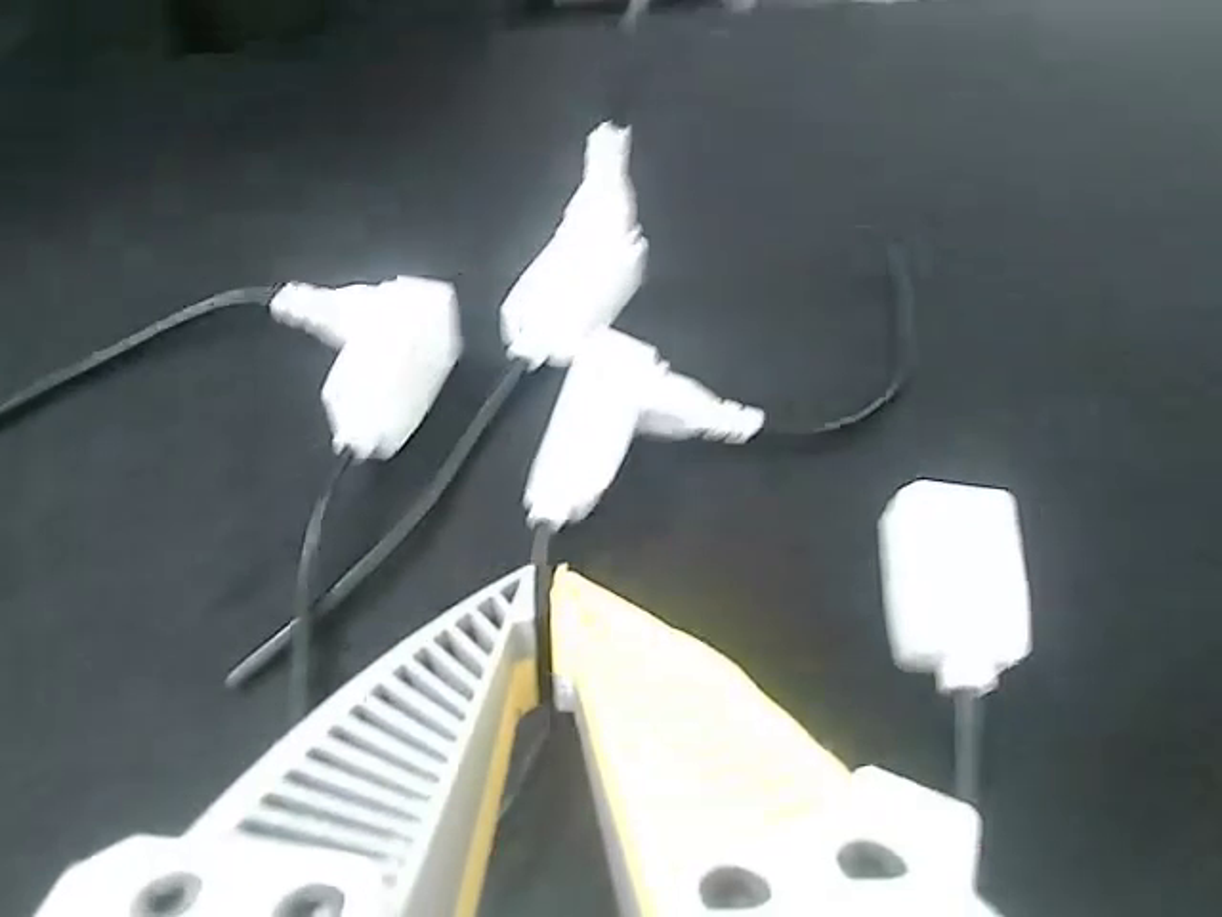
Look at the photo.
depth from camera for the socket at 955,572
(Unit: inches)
9.1 in or so.
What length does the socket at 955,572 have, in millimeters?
It comes to about 58 mm.
